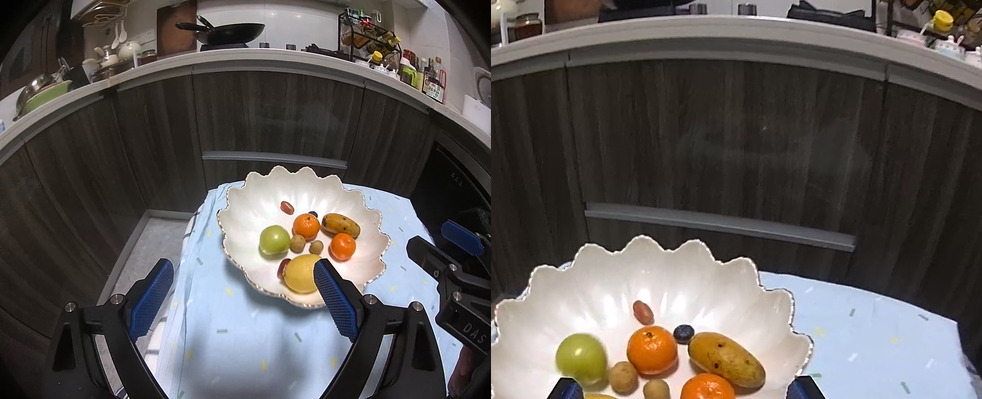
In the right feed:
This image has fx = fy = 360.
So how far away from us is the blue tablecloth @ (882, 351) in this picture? 34.7 centimetres
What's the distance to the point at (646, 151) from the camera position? 68.2 centimetres
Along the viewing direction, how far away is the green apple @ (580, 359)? 25.6 centimetres
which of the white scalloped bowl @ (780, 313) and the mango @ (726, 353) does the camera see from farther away The white scalloped bowl
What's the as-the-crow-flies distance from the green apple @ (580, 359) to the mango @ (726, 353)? 12.5 centimetres
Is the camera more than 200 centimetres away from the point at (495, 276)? No
